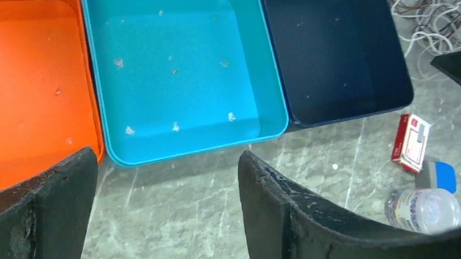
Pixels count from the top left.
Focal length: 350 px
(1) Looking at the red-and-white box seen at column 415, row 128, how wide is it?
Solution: I'd say 4.2 cm.
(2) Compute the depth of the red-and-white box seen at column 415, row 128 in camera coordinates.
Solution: It's about 46.6 cm away.
